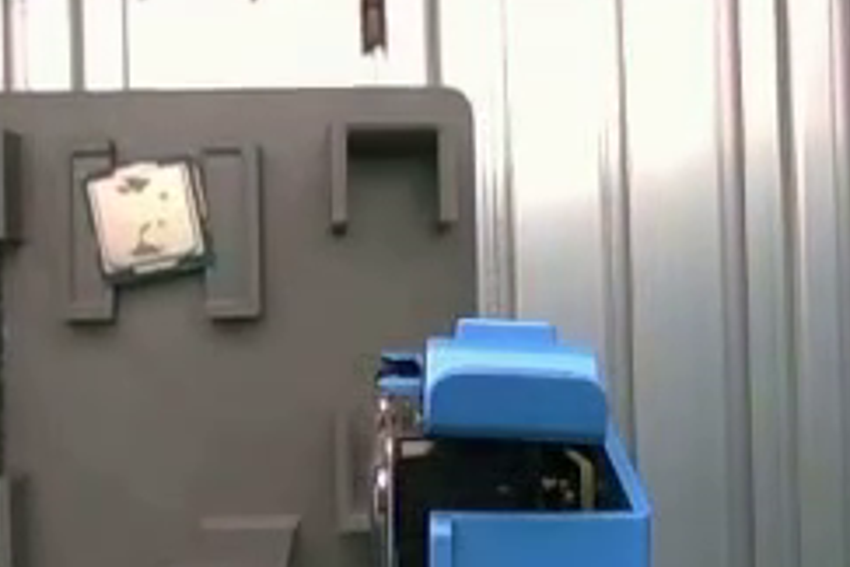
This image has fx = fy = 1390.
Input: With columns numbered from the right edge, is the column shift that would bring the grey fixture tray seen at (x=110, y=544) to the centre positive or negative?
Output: negative
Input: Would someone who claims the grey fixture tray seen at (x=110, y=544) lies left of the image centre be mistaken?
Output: no
